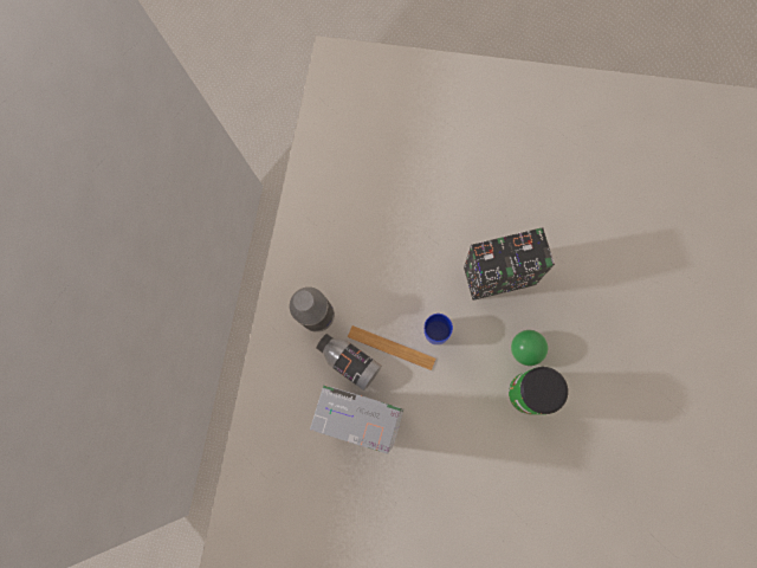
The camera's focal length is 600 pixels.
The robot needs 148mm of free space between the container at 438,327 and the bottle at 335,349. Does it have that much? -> No
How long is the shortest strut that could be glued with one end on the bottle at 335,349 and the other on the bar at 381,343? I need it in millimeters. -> 13mm
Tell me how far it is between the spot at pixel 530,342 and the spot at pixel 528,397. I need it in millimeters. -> 108mm
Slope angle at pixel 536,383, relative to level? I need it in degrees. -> 0 degrees
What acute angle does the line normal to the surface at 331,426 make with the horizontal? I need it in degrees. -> 90 degrees
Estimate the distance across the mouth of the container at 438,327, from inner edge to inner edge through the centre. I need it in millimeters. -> 42mm
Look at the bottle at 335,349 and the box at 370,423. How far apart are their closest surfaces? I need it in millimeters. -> 9mm
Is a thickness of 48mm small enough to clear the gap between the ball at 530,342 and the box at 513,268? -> Yes
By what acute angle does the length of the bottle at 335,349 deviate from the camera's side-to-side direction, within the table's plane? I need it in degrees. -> 36 degrees
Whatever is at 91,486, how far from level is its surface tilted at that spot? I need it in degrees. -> 90 degrees
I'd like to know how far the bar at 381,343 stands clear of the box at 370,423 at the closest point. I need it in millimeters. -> 73mm
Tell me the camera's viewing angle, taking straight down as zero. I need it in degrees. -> 13 degrees
